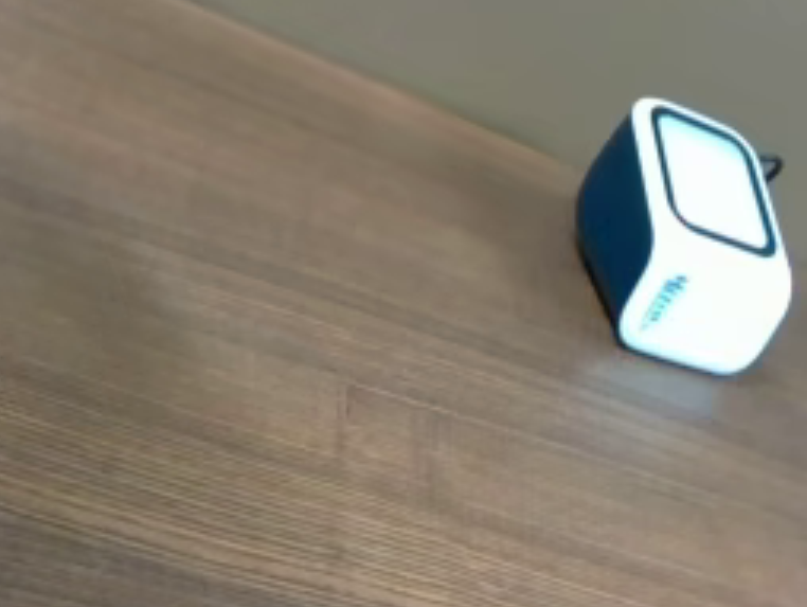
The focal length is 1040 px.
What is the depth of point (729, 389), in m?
0.53
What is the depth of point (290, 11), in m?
0.62
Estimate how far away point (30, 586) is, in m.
0.27
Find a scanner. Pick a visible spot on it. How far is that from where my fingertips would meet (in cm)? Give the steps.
Where the fingertips would meet: at (400, 545), depth ≈ 9.5 cm
Scanner: at (691, 243), depth ≈ 49.4 cm
Forward = object depth − fingertip depth = 49.4 − 9.5 = 39.9 cm
Right of the fingertips ≈ 13.5 cm
Down from the fingertips ≈ -0.3 cm
Distance = √(forward² + right² + down²) = √(39.9² + 13.5² + (-0.3)²) = 42.1 cm
